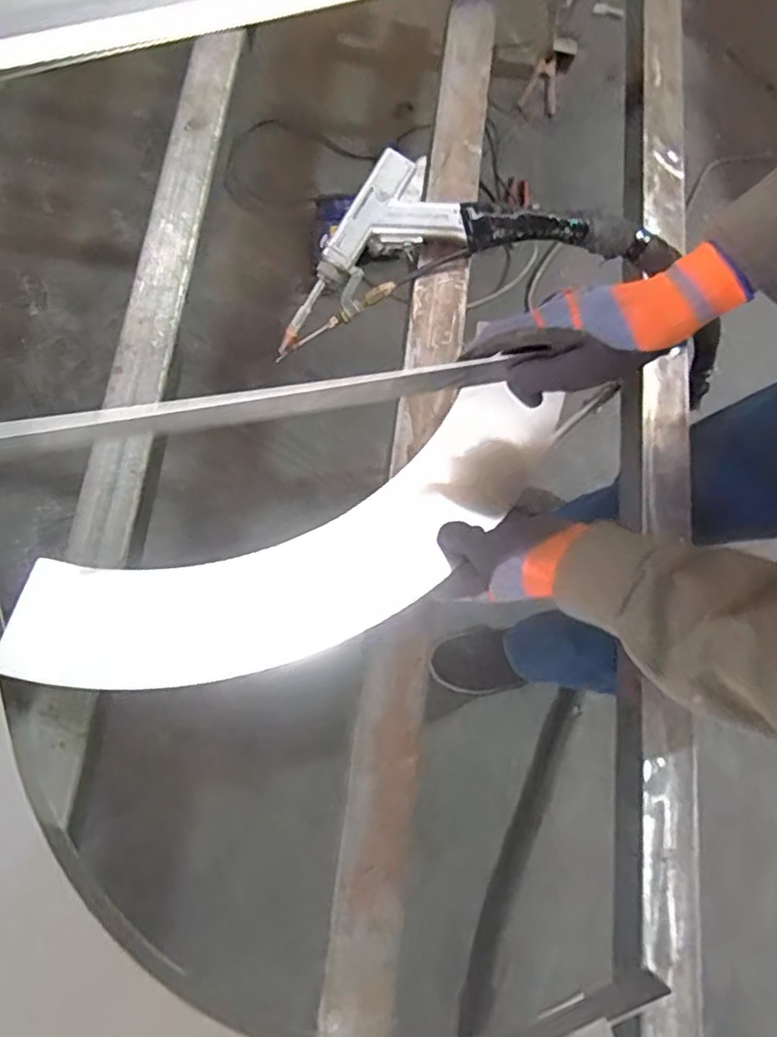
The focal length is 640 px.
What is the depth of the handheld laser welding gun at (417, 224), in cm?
70.2
